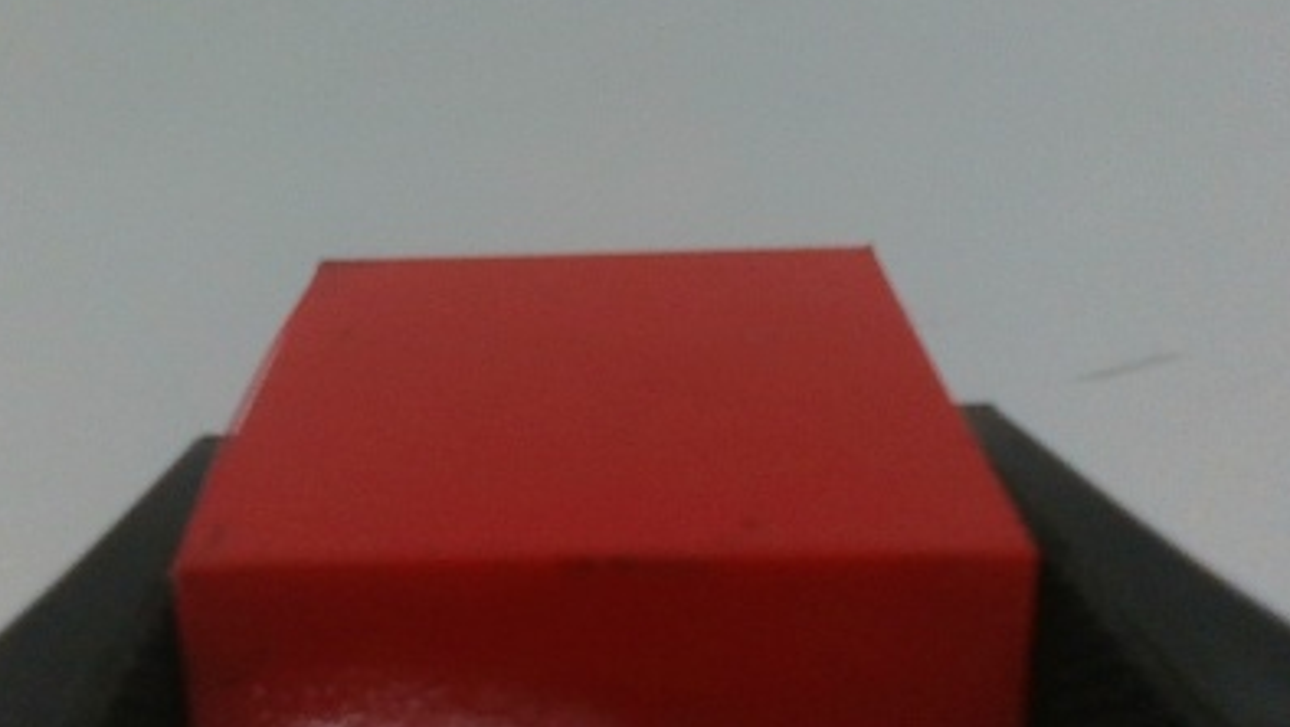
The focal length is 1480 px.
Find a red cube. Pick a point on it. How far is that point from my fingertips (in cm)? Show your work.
Where the fingertips would meet: at (596, 534), depth ≈ 11.9 cm
Red cube: at (604, 525), depth ≈ 9.6 cm
Forward = object depth - fingertip depth = 9.6 - 11.9 = -2.3 cm
Right of the fingertips ≈ 0.0 cm
Down from the fingertips ≈ -0.6 cm
Distance = √(forward² + right² + down²) = √((-2.3)² + 0.0² + (-0.6)²) = 2.4 cm
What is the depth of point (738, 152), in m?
0.211
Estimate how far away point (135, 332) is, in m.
0.219
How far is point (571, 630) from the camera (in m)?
0.093
